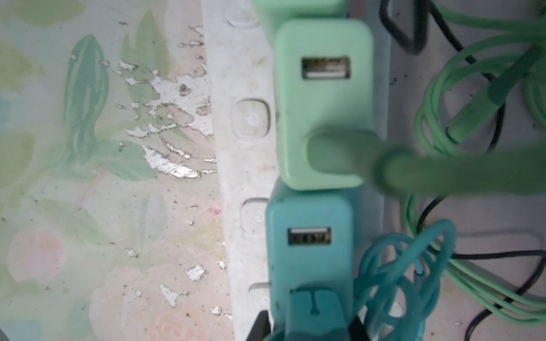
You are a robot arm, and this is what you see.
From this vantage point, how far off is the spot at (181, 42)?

14.1 cm

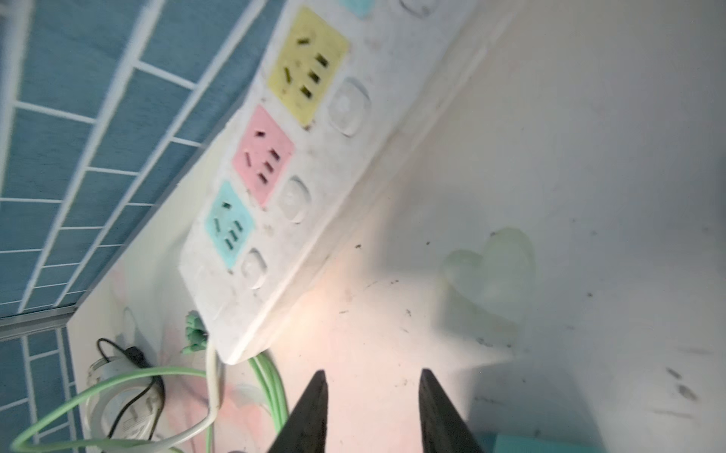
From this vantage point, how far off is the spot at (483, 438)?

10.5 cm

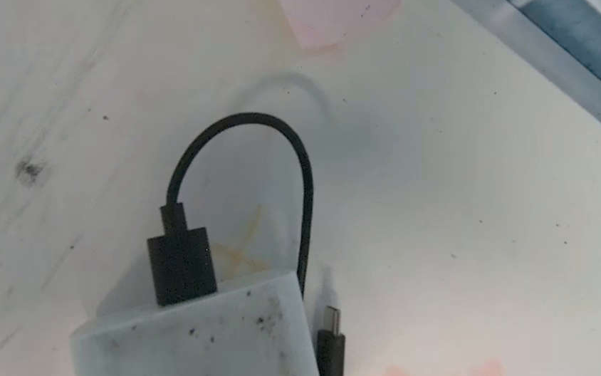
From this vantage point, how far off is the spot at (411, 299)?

16.2 cm

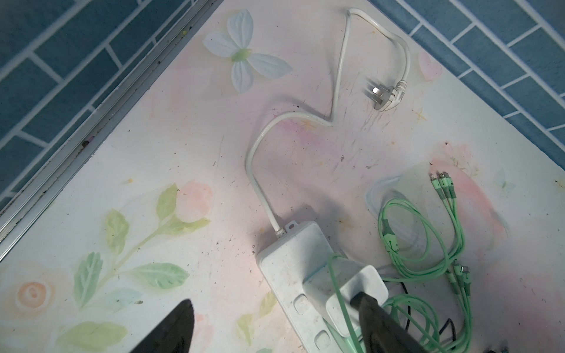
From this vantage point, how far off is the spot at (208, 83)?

25.4 cm

